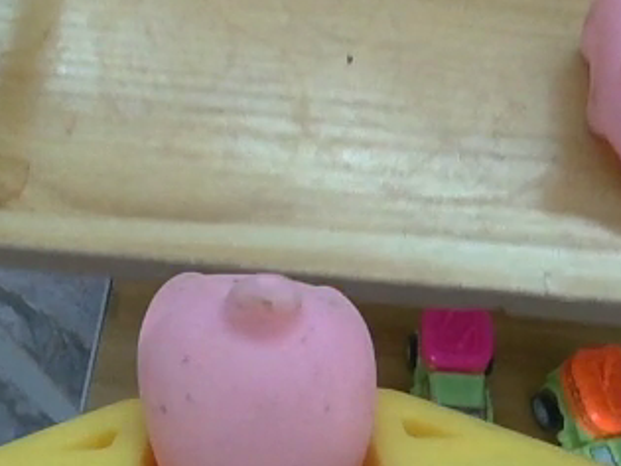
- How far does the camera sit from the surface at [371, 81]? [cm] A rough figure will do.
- 16 centimeters
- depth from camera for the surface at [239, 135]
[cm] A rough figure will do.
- 15 centimeters
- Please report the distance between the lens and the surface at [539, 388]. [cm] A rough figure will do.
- 31 centimeters
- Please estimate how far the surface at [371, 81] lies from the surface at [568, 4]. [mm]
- 52 millimeters
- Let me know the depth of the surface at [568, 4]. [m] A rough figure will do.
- 0.17 meters
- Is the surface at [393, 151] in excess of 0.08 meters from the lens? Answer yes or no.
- yes
